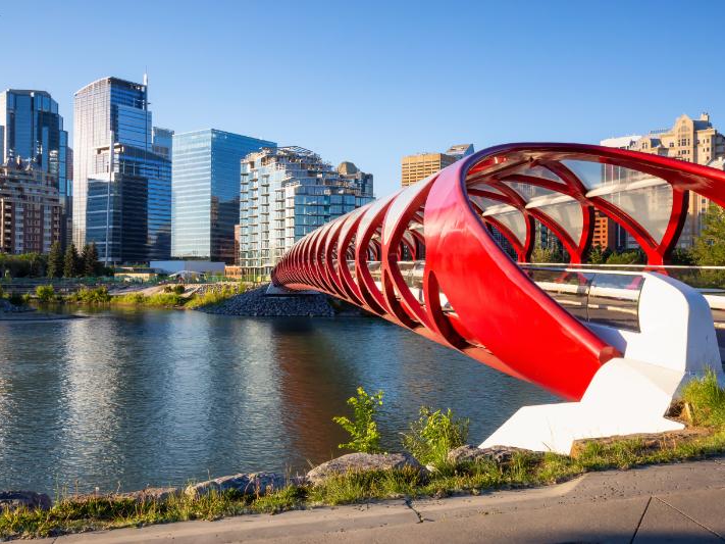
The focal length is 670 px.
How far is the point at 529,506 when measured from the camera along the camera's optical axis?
437 cm

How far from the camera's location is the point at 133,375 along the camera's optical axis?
24.4m

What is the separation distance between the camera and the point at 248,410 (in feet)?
59.6

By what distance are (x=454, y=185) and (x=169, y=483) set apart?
7023 mm

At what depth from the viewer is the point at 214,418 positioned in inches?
674

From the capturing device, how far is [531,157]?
45.1 ft

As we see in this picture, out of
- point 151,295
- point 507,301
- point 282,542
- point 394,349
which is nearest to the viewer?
point 282,542

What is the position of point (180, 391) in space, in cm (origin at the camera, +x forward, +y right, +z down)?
(2101, -569, 374)

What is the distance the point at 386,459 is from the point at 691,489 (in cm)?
223

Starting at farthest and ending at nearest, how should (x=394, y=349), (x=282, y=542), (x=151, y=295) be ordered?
1. (x=151, y=295)
2. (x=394, y=349)
3. (x=282, y=542)

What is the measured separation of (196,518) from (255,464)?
8595mm

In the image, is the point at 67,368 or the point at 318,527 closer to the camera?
the point at 318,527

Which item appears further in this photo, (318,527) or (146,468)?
(146,468)

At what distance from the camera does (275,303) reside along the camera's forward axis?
5761cm

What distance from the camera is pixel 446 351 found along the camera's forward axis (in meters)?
28.6

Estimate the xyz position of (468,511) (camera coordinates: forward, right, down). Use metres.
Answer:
(4.33, 0.68, 1.54)

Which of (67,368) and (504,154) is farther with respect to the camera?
(67,368)

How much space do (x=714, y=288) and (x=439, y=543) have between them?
6861 mm

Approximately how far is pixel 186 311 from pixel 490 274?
59.2 meters

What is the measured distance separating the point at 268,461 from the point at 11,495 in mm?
8185

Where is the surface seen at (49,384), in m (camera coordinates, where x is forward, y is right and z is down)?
(22.15, -10.36, 3.71)

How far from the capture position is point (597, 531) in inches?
155

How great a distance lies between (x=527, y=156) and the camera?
13.5m
